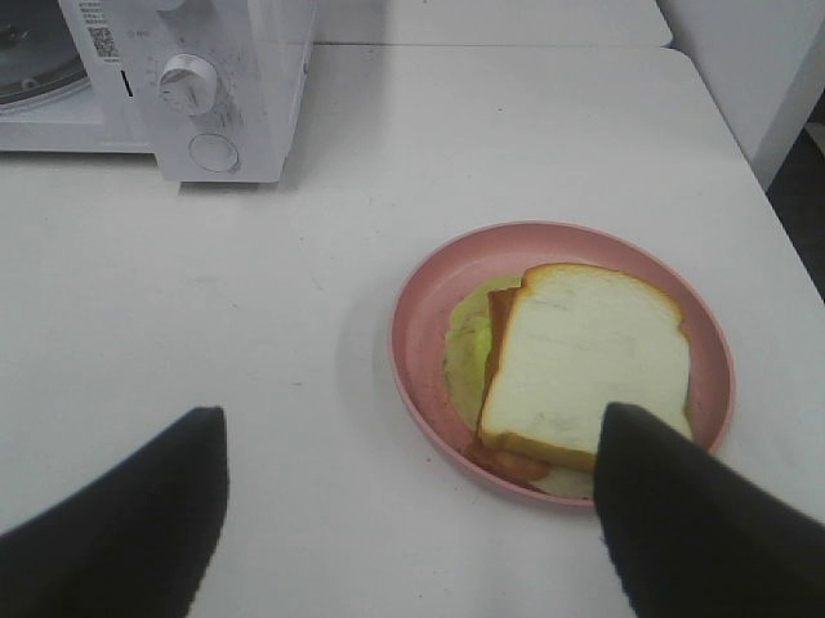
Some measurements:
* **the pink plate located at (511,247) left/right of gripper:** right
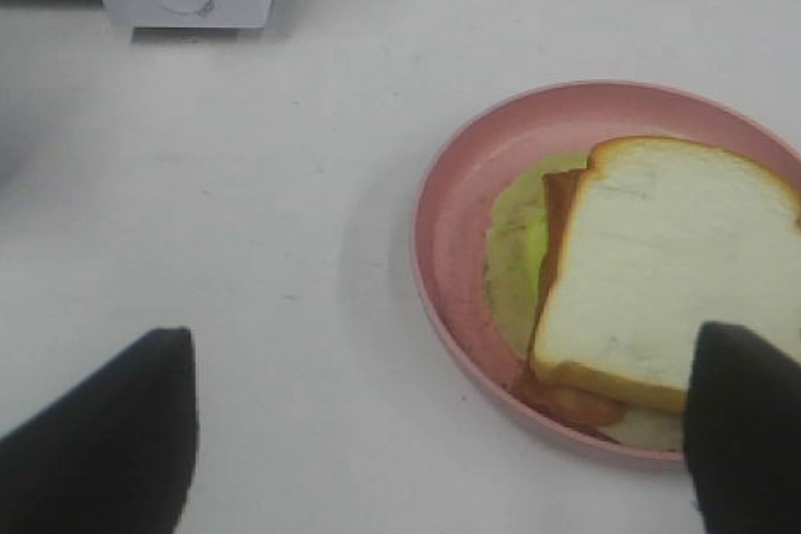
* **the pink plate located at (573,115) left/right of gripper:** right
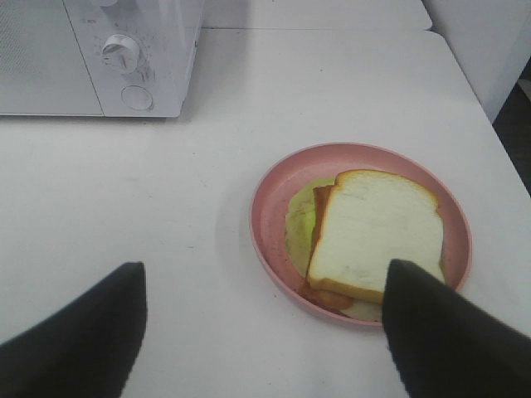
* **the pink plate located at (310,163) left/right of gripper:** right
